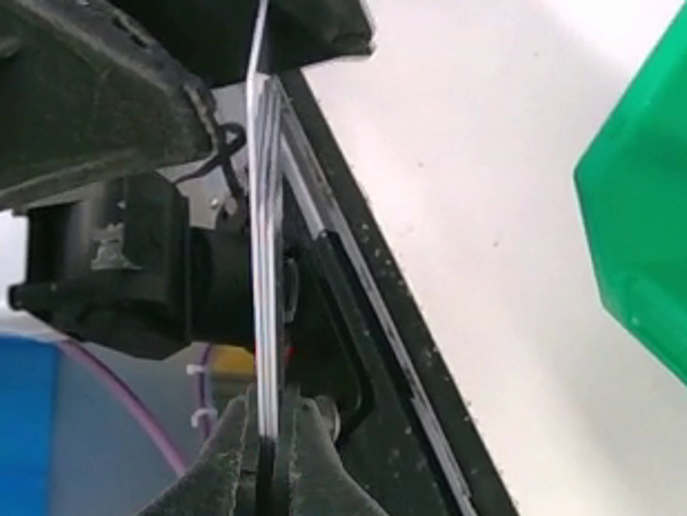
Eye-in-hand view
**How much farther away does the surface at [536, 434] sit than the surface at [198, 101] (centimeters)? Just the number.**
22.1

